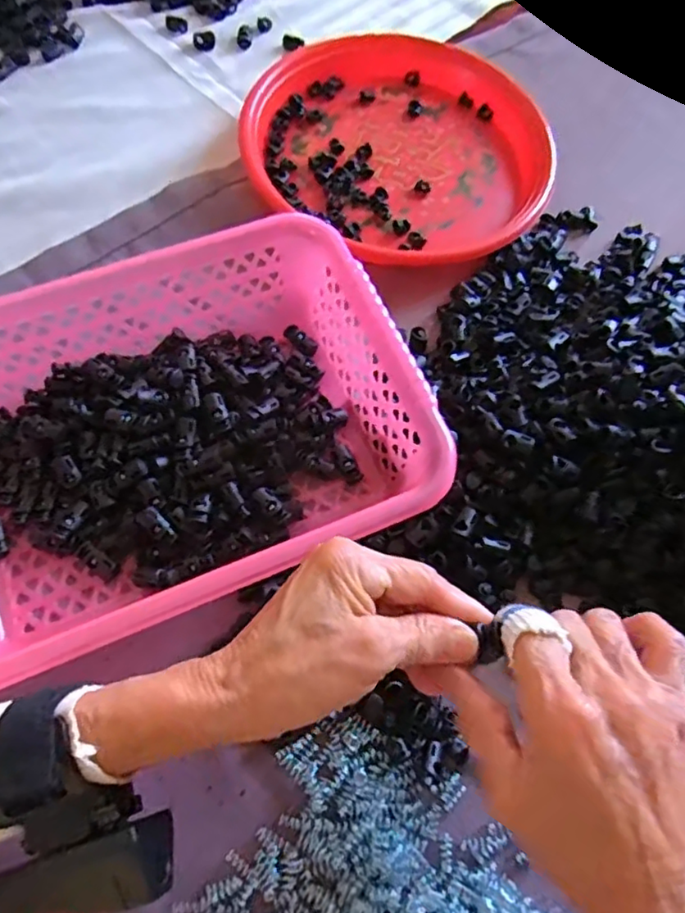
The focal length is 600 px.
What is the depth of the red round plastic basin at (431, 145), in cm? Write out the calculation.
Edge pixels: (238, 145), (555, 145)
True size ≈ 26.7 cm
Size in pixels = 555 − 238 = 317 px
Depth = focal length × true size ÷ size in pixels = 600 × 26.7 ÷ 317 = 50.5 cm
